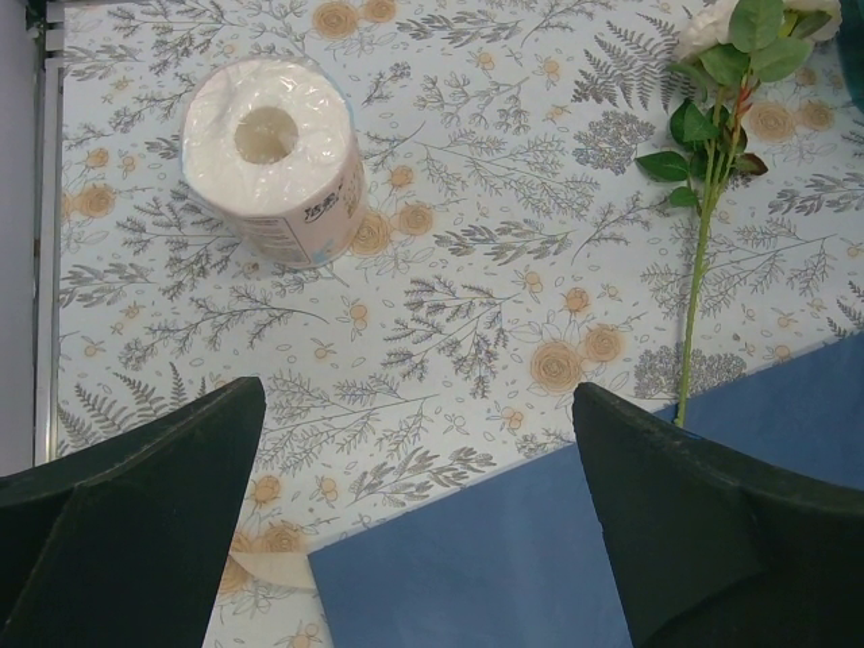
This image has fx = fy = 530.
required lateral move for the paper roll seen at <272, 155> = left
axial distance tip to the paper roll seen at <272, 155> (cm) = 21.1
